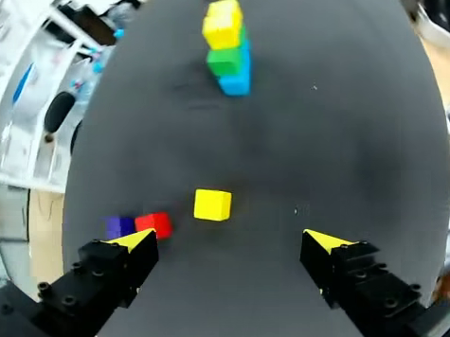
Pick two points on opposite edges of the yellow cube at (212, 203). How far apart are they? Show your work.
Real size ~ 3.0 cm
Edges: (211, 220), (213, 191)
Size in the image = sqrt((213 - 211)**2 + (220 - 191)**2) = 29 px
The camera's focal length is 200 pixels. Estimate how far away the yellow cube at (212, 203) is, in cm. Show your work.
Distance from the camera = focal length * real size / size in the image = 200 * 3.0 / 29 = 20.7 cm
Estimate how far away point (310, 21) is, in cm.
24.8
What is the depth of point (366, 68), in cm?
20.7
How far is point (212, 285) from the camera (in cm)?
20.6
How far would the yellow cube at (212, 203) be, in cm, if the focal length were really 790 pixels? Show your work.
Distance from the camera = focal length * real size / size in the image = 790 * 3.0 / 29 = 81.7 cm
